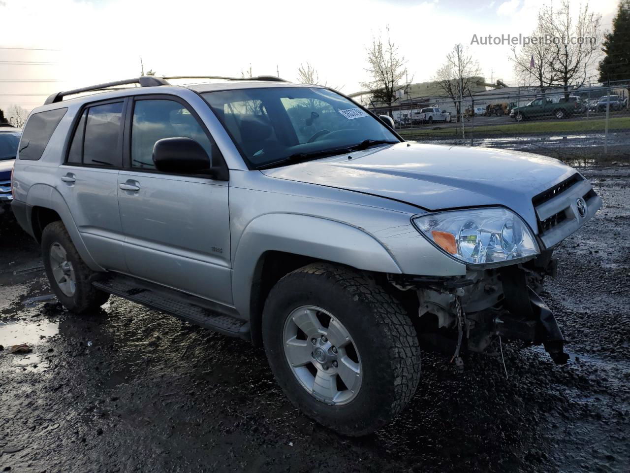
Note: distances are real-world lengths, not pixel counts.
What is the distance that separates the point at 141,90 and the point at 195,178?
1.06 meters

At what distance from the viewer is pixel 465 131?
88.0 ft

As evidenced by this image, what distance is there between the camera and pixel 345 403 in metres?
2.61

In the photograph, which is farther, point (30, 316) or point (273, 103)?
point (30, 316)

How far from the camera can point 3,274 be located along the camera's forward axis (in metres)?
6.57

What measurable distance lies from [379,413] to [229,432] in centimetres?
90

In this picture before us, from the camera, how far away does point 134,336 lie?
4.29 m

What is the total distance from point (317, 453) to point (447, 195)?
4.73ft

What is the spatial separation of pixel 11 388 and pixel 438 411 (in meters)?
2.88

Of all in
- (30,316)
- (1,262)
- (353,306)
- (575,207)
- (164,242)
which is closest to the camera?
(353,306)

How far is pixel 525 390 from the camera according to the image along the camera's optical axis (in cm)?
304

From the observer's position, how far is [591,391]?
2951 mm

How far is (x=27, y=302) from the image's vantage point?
5.38 m

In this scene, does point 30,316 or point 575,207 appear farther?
point 30,316

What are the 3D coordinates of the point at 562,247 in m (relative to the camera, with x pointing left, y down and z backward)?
(-2.77, 0.12, -5.78)

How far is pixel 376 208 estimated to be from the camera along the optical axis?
7.88ft

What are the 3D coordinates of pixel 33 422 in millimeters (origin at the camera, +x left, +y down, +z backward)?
(1709, 1126, -3139)

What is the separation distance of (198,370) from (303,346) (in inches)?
46.4

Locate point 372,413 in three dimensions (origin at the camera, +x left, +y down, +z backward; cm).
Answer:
(-28, 85, -249)

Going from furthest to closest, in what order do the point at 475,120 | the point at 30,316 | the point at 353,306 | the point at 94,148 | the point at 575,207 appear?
1. the point at 475,120
2. the point at 30,316
3. the point at 94,148
4. the point at 575,207
5. the point at 353,306

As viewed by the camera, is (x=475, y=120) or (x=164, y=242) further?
(x=475, y=120)

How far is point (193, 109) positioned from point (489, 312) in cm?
215

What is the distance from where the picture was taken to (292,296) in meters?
2.66
